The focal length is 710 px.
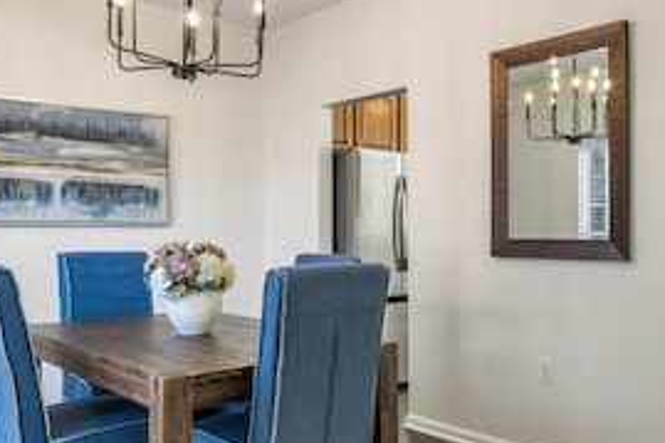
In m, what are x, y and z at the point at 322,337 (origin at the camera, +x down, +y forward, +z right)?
(0.35, 2.12, -0.02)

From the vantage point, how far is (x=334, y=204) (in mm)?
5069

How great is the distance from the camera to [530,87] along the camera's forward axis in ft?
11.0

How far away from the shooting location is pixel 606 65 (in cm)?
301

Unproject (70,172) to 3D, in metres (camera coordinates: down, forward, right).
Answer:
(-0.29, 4.54, -1.52)

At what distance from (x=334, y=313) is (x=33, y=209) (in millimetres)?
2874

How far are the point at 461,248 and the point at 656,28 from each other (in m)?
1.51

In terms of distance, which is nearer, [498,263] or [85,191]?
[498,263]

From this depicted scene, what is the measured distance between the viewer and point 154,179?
4.83 metres

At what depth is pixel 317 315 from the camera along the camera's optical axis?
82.4 inches

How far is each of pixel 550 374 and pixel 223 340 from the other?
1576 mm

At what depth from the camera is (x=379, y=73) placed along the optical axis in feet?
14.2

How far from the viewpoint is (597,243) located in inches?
119

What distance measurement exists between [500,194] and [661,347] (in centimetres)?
111

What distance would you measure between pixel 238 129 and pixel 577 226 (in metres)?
2.83

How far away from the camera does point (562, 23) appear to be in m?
3.22

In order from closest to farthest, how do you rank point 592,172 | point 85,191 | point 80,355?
point 80,355
point 592,172
point 85,191

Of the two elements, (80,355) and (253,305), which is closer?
(80,355)

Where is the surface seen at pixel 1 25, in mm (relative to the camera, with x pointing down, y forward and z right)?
(-1101, 4345, -1822)

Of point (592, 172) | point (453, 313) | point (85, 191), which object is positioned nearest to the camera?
point (592, 172)

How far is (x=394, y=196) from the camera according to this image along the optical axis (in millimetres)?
5116

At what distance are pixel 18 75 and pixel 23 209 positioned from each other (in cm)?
77
